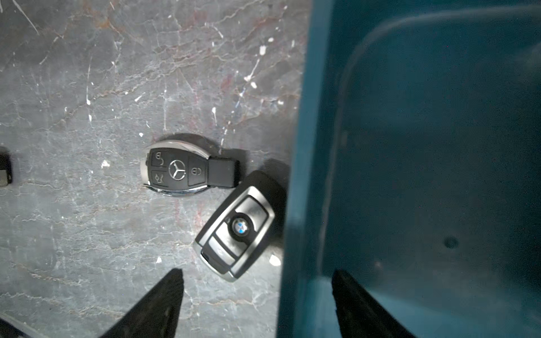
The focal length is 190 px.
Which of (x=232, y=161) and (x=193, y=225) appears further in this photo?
(x=193, y=225)

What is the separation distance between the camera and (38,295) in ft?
0.68

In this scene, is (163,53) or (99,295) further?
(99,295)

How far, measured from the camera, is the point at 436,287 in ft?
0.35

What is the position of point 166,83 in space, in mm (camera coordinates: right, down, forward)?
(-70, -59, 140)

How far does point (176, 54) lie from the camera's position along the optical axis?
136 mm

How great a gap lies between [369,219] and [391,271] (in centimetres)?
3.1

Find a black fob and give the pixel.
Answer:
(4, 171)

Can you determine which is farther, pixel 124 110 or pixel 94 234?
pixel 94 234

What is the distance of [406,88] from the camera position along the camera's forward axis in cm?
10.3

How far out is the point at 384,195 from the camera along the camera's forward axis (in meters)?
0.11

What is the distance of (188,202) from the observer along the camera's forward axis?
14.3 centimetres

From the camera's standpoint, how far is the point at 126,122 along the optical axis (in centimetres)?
15.3

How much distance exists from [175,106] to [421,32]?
15.5 centimetres

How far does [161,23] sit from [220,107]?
74 millimetres

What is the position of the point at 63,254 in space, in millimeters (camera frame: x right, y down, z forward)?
(-197, 80, 189)

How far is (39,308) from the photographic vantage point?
0.681 feet

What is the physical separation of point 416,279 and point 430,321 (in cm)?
2.4
